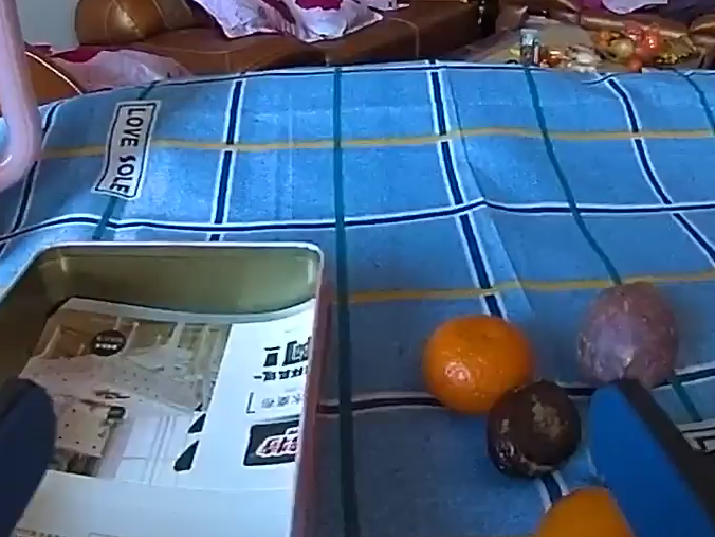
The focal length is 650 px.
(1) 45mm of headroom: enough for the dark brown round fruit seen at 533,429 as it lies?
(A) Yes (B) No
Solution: A
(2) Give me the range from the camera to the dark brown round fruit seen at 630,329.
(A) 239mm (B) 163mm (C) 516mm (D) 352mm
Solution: A
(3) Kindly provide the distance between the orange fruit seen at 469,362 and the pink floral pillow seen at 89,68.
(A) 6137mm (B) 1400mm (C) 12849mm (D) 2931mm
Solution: B
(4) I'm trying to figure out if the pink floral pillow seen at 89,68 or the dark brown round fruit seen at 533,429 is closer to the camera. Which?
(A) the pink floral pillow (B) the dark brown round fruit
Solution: B
